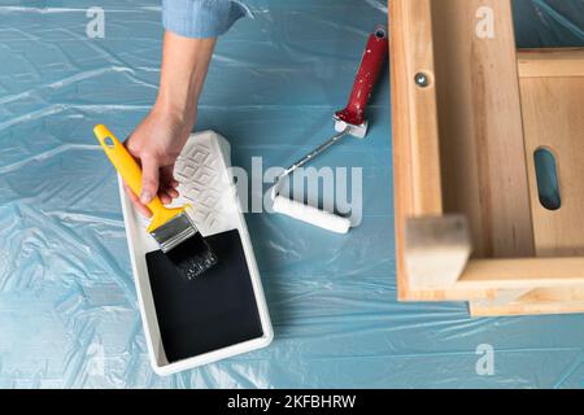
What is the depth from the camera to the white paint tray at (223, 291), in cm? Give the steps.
Opposite edges: (193, 133), (245, 353)
True size across the view ≈ 35.2 cm
Apparent size = sqrt((245 - 193)^2 + (353 - 133)^2) = 226 px
Focal length ≈ 530 px
Depth = focal length * true size / apparent size = 530 * 35.2 / 226 = 82.5 cm
